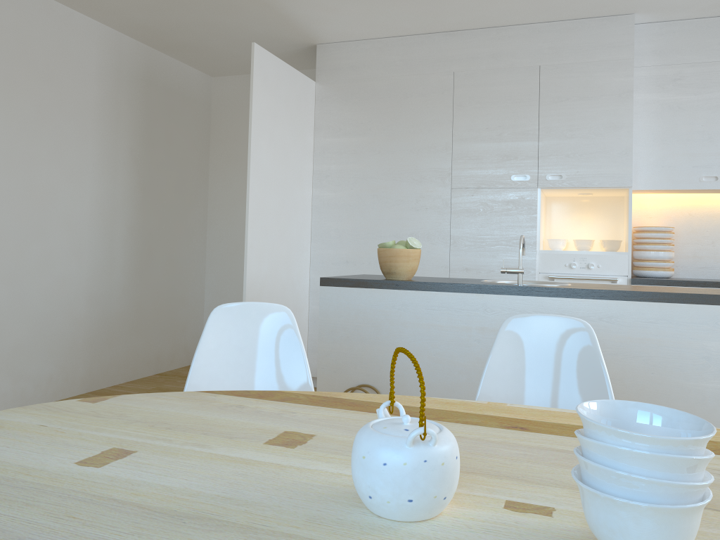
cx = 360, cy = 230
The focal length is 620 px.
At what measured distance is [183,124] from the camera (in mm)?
5525

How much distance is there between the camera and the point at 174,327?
545 centimetres

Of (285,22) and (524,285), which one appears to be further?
(285,22)

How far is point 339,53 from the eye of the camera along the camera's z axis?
4837mm

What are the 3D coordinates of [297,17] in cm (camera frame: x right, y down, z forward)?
(-44, -149, 437)

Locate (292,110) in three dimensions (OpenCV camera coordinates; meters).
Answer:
(-0.49, -0.88, 4.53)

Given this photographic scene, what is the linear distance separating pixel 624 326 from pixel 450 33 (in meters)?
2.82

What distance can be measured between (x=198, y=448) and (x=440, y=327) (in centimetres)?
171

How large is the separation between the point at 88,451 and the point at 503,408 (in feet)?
2.82

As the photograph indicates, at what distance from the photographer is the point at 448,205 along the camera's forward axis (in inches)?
177

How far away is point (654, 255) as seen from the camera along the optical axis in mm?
4297

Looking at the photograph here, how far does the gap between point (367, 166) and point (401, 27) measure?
40.7 inches

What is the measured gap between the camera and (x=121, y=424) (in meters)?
1.20

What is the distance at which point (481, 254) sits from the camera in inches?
173

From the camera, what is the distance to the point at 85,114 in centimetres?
445

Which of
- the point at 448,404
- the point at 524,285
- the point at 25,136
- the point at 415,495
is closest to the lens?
the point at 415,495

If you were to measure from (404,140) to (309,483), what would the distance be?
12.7 feet

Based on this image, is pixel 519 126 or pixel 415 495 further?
pixel 519 126

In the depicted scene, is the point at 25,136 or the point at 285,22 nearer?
the point at 25,136

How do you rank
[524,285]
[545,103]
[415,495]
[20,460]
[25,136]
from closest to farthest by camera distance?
[415,495] < [20,460] < [524,285] < [25,136] < [545,103]

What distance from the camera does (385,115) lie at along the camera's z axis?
4690 mm

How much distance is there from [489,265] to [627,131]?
50.0 inches

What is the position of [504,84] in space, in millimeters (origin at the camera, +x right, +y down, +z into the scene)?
(1021, -1031, 4396)
